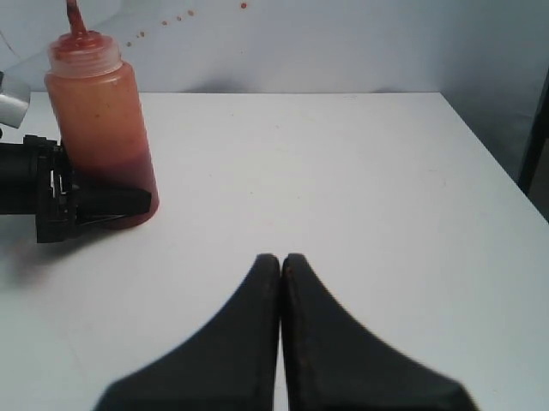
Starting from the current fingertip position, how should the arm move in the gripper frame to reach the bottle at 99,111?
left: 147 mm / up: 8 mm / forward: 264 mm
